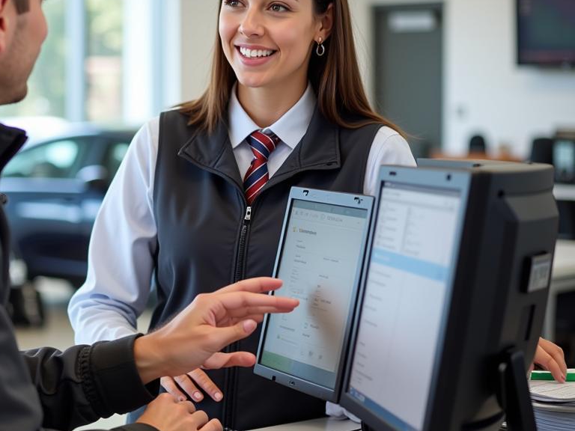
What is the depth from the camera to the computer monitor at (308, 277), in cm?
172.9
